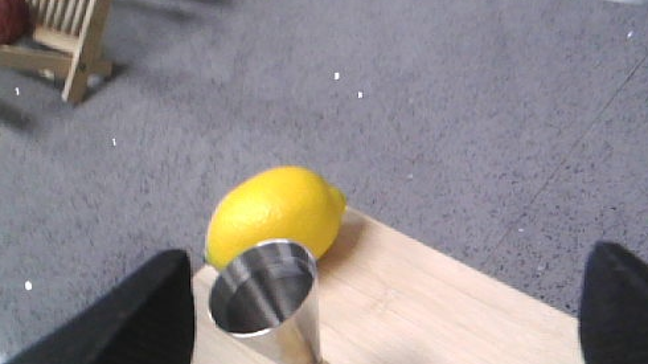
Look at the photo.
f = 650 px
<question>How far in front of the end effector tip, along its axis, is the steel jigger located at <263, 298>? Measure in centimeters. Return JSON.</question>
<answer>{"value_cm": 14.2}</answer>
<question>Figure out if the end effector must move up or down in its own image frame to point at the steel jigger located at <263, 298>. Return JSON.</question>
<answer>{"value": "down"}</answer>
<question>you need to point at the wooden board located at <468, 362> - up or down in your camera picture? Return JSON.</question>
<answer>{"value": "down"}</answer>
<question>Side offset from my fingertips to the steel jigger located at <263, 298>? Measure in centimeters. Return JSON. Count left as positive.</question>
<answer>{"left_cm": 5.7}</answer>
<question>Guess how far the wooden board located at <468, 362> is from the lens. Measure in centimeters. Return JSON.</question>
<answer>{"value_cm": 34.5}</answer>
